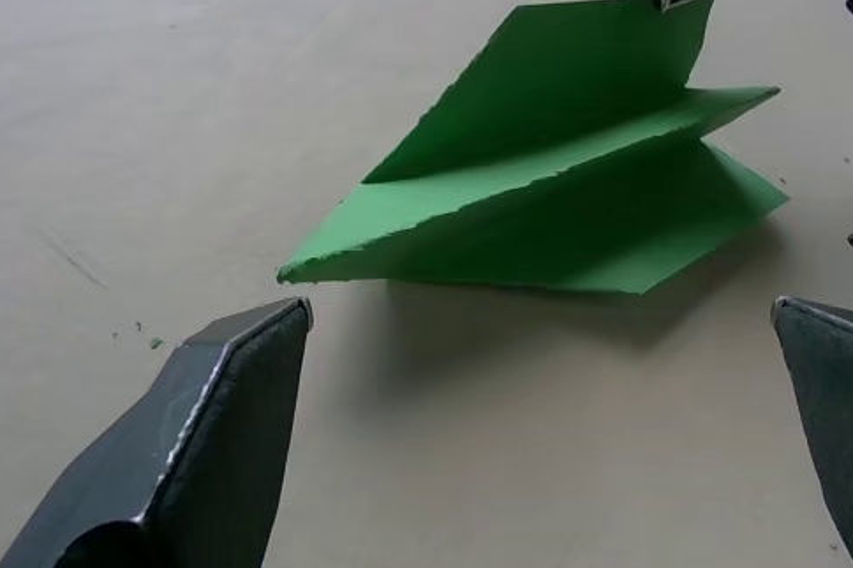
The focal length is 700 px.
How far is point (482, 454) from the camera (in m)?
0.15
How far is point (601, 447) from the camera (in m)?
0.16
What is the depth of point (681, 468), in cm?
15.8
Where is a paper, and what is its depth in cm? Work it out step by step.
Pixel: (557, 171)
Endpoints: (530, 284), (538, 5)
Apparent span = √((538 − 530)² + (284 − 5)²) = 279 px
Actual span ≈ 6.7 cm
Depth = focal length × actual span / apparent span = 700 × 6.7 / 279 = 16.8 cm
